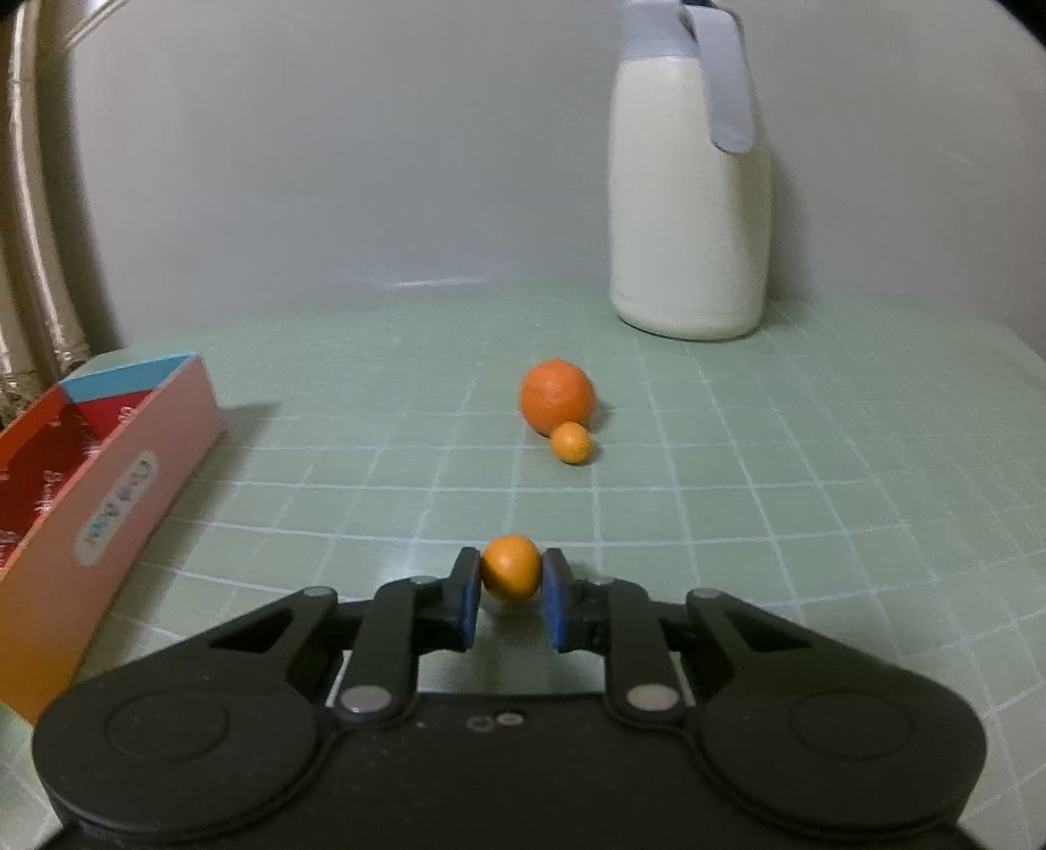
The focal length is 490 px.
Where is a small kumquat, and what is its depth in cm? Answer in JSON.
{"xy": [572, 443], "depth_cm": 22.7}
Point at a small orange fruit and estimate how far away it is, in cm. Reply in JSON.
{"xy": [510, 565], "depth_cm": 13.3}
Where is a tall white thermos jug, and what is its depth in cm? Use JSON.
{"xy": [689, 195], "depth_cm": 28.3}
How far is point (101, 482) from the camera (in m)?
0.170
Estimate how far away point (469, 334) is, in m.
0.388
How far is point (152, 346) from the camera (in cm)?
50.1
